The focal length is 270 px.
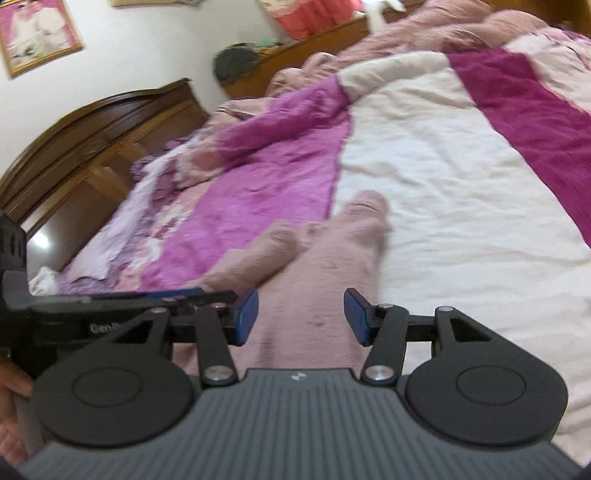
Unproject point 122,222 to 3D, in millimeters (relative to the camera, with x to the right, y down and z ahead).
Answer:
(-539, -20, 710)

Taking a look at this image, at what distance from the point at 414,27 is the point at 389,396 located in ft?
3.629

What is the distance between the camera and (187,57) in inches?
75.89

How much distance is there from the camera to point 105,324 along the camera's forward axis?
104 millimetres

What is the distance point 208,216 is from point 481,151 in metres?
0.542

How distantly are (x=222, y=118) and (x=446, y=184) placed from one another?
91.0 cm

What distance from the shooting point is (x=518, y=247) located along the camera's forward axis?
189 millimetres

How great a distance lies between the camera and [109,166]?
3.650 feet

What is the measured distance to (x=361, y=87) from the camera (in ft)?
1.949

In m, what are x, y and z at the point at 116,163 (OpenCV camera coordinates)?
(-0.939, -0.339, 1.150)

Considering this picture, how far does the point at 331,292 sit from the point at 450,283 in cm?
10.5

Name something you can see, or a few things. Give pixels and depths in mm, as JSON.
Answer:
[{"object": "dark wooden headboard", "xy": [85, 136], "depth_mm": 1060}, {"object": "sweater", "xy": [332, 280], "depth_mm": 199}]

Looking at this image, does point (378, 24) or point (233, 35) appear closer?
point (378, 24)

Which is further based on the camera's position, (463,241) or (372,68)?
(372,68)

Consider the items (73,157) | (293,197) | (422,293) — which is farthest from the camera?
(73,157)

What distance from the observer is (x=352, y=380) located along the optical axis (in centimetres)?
5.5

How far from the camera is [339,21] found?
183.0cm

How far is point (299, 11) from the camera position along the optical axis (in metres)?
1.905
